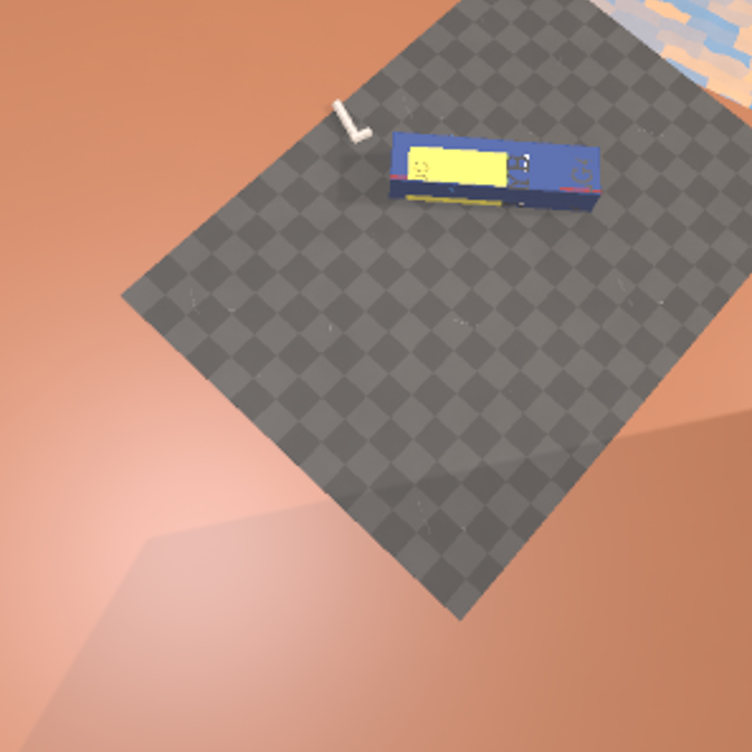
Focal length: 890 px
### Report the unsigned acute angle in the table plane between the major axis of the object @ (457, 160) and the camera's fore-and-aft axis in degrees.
87°

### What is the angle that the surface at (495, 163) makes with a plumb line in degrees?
90°

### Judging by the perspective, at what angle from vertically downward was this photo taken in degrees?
15°

